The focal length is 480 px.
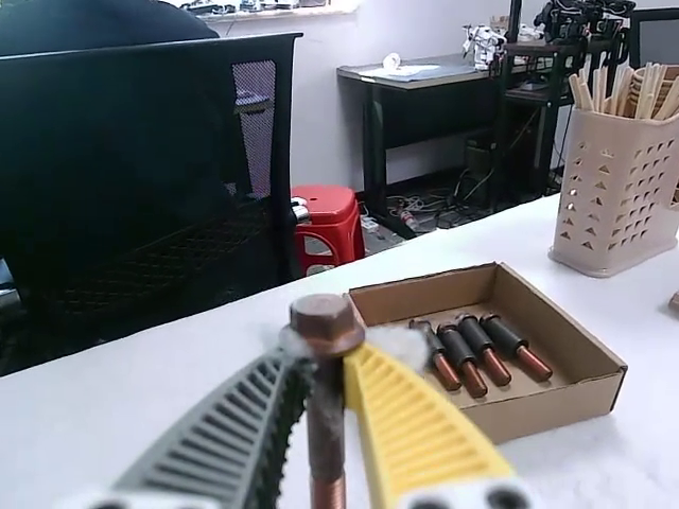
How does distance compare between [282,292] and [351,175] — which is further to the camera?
[351,175]

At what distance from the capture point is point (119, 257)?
0.744m

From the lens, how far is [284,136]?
0.782 m

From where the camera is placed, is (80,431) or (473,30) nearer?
(80,431)

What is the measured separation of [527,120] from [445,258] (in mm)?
1953

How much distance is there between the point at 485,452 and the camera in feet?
0.282

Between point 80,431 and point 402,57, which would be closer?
point 80,431

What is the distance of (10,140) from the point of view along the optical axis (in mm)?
612

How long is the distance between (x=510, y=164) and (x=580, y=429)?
2213mm

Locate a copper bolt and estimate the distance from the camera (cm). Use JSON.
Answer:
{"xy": [320, 321], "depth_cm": 11.5}

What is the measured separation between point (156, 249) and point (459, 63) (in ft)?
6.401

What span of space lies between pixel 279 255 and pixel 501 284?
515 millimetres

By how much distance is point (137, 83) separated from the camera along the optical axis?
0.649 metres

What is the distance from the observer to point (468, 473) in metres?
0.081

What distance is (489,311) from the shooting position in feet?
1.446

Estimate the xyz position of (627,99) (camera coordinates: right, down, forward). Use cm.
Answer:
(27.3, -15.0, 45.6)

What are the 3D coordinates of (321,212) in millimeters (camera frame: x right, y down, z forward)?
(-62, -147, 1595)

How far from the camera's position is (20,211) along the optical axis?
655 mm
